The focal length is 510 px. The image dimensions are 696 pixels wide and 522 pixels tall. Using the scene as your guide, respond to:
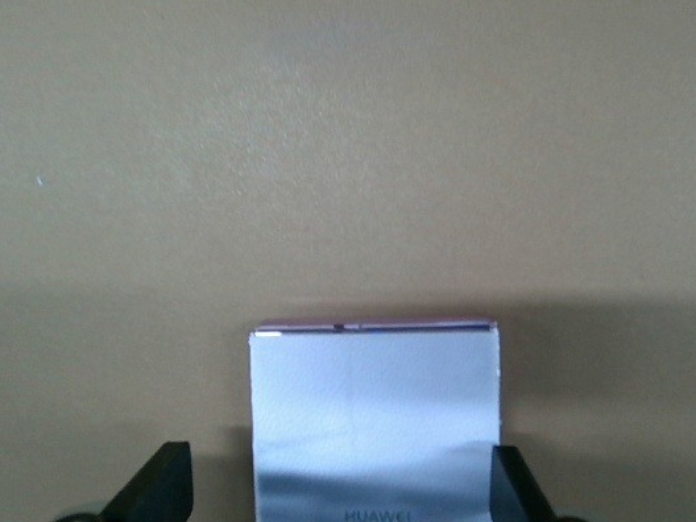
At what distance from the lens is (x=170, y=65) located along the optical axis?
0.560 feet

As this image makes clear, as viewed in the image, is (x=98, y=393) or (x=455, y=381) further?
(x=98, y=393)

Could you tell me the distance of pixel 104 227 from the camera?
175mm

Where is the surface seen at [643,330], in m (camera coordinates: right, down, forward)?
(0.092, 0.022, 0.152)

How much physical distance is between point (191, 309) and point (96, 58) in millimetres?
88

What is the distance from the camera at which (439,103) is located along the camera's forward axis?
0.523 ft

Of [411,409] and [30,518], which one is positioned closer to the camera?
[411,409]

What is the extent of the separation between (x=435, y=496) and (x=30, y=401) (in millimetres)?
141

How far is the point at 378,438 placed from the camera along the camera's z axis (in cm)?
14.6

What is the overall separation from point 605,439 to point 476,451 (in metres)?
0.05

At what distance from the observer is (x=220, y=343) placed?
17.1 centimetres

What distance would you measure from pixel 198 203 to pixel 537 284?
112 mm

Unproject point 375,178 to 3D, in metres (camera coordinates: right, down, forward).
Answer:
(0.009, -0.026, 0.163)

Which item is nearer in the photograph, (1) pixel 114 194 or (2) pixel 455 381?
(2) pixel 455 381

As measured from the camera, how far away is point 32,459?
0.18 metres

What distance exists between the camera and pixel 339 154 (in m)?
0.16

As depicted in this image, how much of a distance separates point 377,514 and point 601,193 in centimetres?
11.8

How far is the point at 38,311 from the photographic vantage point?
0.18 metres

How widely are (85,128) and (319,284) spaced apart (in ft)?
0.31

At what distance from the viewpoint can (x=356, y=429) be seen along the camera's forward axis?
0.482 ft

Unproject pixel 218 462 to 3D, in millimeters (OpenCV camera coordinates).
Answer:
(-43, 68, 172)
